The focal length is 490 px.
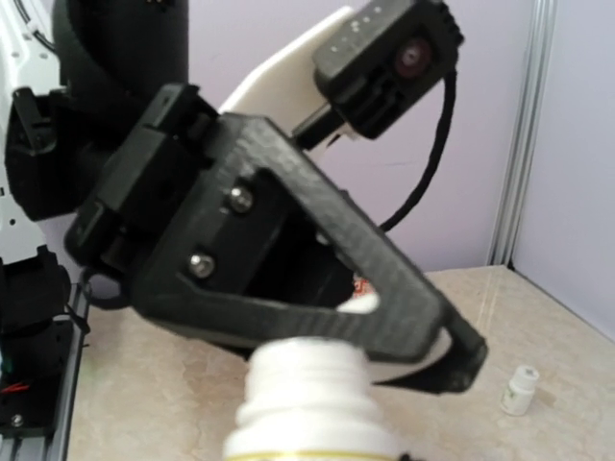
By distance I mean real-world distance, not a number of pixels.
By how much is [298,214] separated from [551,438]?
0.452m

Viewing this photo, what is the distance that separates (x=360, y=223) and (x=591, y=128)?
0.749 m

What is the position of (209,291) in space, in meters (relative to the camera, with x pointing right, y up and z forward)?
(-0.024, -0.016, 0.126)

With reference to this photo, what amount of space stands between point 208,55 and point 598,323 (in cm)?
71.3

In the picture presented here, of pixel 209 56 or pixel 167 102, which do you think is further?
pixel 209 56

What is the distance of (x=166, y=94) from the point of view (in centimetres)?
14.2

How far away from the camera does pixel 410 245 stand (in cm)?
85.7

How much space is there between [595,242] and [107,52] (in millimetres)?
756

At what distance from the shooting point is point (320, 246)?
0.551ft

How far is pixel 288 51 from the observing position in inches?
6.67

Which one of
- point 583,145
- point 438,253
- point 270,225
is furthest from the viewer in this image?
point 438,253

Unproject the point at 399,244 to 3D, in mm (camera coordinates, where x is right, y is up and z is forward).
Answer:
(169, -24, 849)

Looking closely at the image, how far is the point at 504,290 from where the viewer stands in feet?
2.531

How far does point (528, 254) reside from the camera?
33.99 inches

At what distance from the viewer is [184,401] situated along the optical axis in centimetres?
48.5

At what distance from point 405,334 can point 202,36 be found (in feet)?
2.028

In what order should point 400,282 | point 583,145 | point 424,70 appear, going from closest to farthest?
point 400,282 → point 424,70 → point 583,145

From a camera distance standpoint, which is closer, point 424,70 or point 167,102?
point 167,102

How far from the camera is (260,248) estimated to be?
135mm

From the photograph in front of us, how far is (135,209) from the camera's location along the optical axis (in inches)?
5.15

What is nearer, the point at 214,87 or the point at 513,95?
the point at 214,87

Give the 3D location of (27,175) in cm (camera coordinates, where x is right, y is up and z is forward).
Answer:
(-14.2, 2.9, 23.3)
